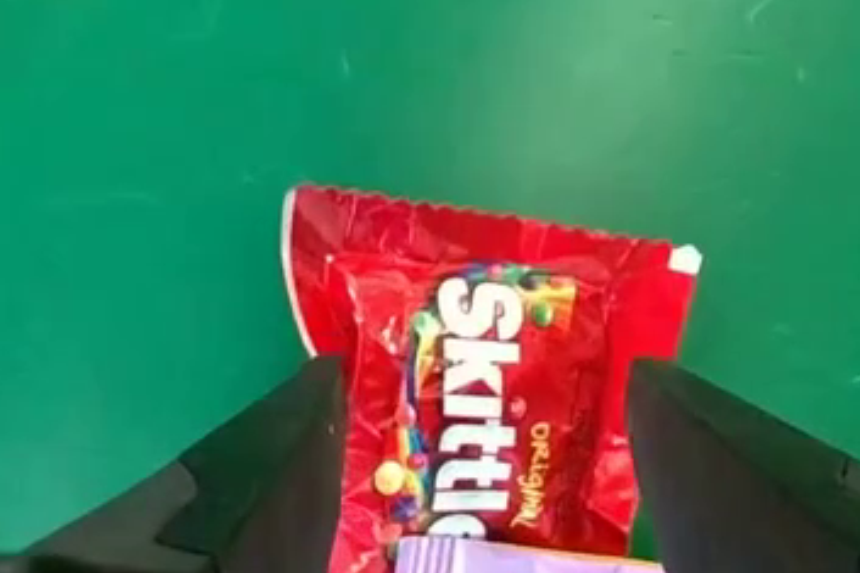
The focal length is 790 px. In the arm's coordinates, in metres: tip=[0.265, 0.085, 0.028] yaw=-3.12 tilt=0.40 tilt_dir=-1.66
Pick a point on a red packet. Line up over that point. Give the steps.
Red packet: at (486, 313)
Where the gripper would land: (481, 382)
Gap right in the picture ≈ 0.001 m
Gap up in the picture ≈ 0.012 m
Picture right, in the arm's axes = (cos(yaw), sin(yaw)) = (cos(-3.12), sin(-3.12)) = (-1.000, -0.022)
Picture up, in the arm's axes = (-sin(yaw), cos(yaw)) = (0.022, -1.000)
Move = gap right · picture right + gap up · picture up = 0.001 · (-1.000, -0.022) + 0.012 · (0.022, -1.000) = (-0.001, -0.012) m
Target = tip + move = (0.265, 0.085) + (-0.001, -0.012) = (0.264, 0.073) m
Length of the move = √((-0.001)² + (-0.012)²) = 0.012 m
Already lined up (within 0.02 m)? 0.012 < 0.02, so yes
